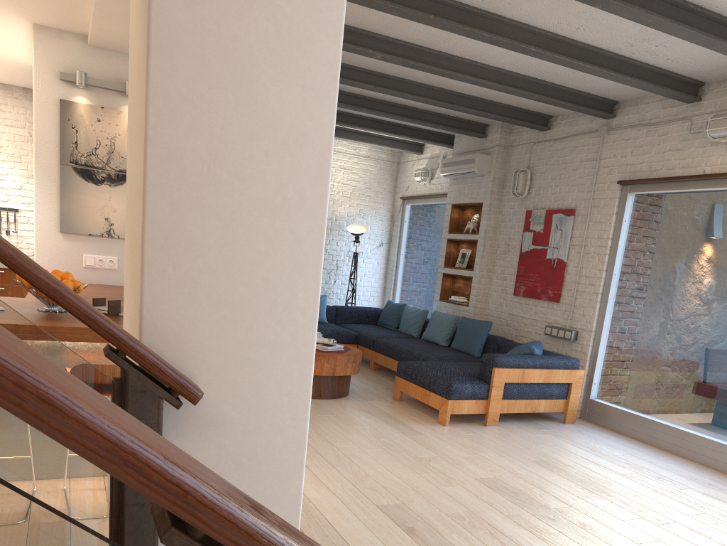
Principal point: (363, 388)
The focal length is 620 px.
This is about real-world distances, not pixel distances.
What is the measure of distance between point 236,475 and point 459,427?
3.99 m

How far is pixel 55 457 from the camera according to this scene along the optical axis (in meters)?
1.39

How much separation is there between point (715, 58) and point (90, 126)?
15.6ft

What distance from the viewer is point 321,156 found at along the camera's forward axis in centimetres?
154

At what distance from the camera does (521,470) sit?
4.45m

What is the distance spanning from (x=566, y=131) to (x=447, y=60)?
1976mm

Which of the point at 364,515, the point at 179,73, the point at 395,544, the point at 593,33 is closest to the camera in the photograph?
the point at 179,73

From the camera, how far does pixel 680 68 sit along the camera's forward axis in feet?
15.7

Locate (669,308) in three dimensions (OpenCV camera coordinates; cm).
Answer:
(269, -71, 545)

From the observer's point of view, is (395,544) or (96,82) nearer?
(395,544)

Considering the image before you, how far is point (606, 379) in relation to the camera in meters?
6.07

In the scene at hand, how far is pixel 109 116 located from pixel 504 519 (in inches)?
169

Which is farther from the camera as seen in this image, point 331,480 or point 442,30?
point 442,30

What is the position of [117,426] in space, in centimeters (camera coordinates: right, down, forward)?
(-21, 3, 52)

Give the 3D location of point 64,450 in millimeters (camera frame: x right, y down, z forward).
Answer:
(-673, 139, 1393)

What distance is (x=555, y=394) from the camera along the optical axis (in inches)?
231

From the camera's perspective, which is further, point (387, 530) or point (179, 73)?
point (387, 530)

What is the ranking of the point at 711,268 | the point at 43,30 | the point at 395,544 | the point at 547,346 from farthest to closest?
the point at 547,346 > the point at 711,268 > the point at 43,30 > the point at 395,544

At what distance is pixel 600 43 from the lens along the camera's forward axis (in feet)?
14.5

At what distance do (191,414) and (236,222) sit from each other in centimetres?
48

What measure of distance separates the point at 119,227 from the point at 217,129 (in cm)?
417

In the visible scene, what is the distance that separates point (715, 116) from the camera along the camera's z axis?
4.79 metres

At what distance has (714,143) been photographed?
4.97 m
